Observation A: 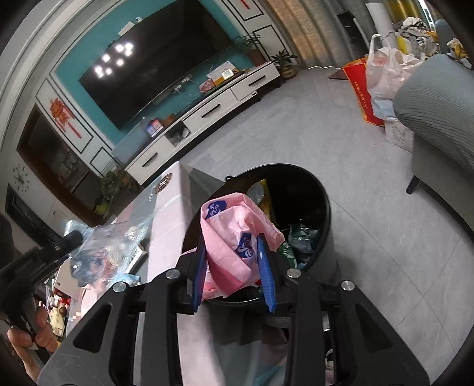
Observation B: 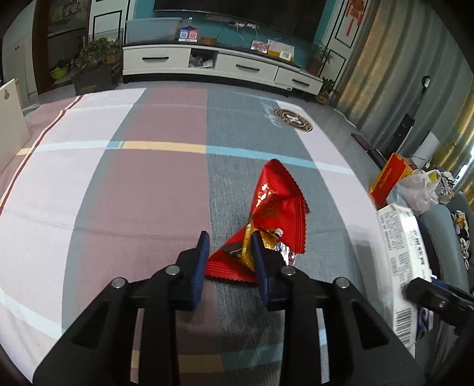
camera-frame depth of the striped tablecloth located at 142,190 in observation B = 0.16 m.
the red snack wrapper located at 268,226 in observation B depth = 0.12 m.
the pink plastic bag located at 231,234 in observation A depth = 0.12 m.
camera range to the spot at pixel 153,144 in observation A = 1.76 m.
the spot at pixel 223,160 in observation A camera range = 1.38 m.
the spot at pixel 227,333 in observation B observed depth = 0.10 m.
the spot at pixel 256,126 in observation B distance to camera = 0.27 m.
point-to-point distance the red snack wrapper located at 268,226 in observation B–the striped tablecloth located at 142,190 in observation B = 0.12 m.
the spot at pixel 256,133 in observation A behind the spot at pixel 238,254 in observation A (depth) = 1.25 m.
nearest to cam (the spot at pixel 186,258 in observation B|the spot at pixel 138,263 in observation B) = The spot at pixel 186,258 in observation B.
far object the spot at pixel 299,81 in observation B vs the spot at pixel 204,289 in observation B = The spot at pixel 299,81 in observation B.
